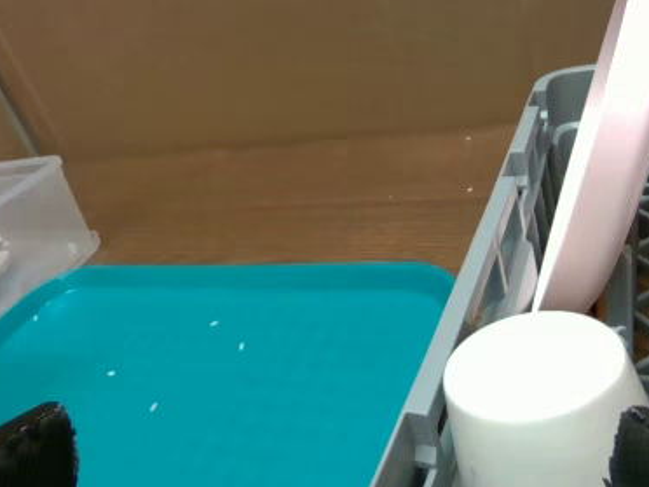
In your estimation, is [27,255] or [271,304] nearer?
[271,304]

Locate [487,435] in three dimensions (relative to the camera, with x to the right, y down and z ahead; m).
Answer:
(0.048, 0.057, 0.167)

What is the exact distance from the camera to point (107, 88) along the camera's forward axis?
33.31 inches

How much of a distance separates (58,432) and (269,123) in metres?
0.683

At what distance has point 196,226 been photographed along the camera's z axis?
605mm

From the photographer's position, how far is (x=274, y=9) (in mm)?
648

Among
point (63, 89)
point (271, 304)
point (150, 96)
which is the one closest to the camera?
point (271, 304)

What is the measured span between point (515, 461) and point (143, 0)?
73.4 cm

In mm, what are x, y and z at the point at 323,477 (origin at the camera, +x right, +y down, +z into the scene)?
(0, 121, 295)

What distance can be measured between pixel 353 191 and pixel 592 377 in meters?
0.424

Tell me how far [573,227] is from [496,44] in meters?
0.410

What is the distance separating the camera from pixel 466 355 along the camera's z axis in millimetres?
190

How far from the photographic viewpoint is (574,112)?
41.4cm

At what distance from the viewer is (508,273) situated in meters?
0.287

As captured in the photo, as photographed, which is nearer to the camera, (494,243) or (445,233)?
(494,243)

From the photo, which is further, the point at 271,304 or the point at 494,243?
the point at 271,304

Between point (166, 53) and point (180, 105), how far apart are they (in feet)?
0.243

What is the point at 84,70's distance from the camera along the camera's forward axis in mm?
846

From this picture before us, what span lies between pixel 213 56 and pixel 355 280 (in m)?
0.434

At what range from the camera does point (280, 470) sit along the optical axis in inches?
12.10

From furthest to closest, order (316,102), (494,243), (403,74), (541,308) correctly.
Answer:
(316,102) > (403,74) > (494,243) > (541,308)

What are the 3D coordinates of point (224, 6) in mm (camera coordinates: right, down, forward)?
(-120, -286, 677)

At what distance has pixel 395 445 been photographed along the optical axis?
182mm
